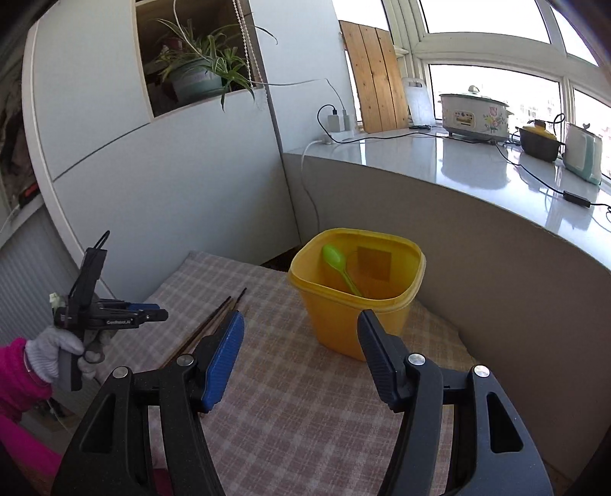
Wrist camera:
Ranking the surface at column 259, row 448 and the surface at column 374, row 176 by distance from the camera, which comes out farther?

The surface at column 374, row 176

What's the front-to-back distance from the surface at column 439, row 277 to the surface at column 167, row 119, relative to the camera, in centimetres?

9.1 cm

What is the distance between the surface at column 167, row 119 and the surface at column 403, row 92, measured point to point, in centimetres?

82.6 cm

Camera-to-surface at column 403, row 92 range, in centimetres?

69.4 cm

